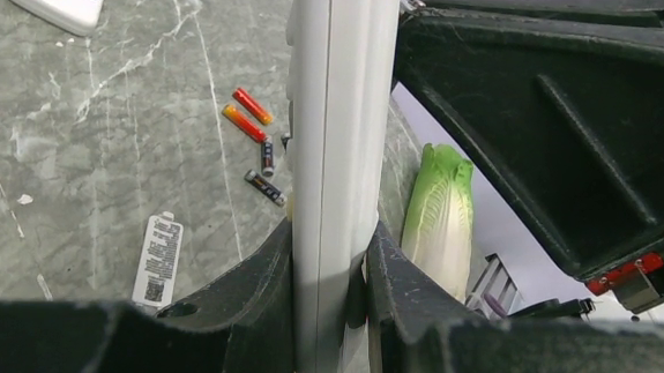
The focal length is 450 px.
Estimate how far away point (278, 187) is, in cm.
41.2
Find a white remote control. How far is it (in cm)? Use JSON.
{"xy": [335, 126], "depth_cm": 8.8}
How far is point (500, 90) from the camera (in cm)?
10.4
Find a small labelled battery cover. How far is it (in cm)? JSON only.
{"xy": [158, 259], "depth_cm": 27.9}
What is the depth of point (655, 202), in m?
0.111
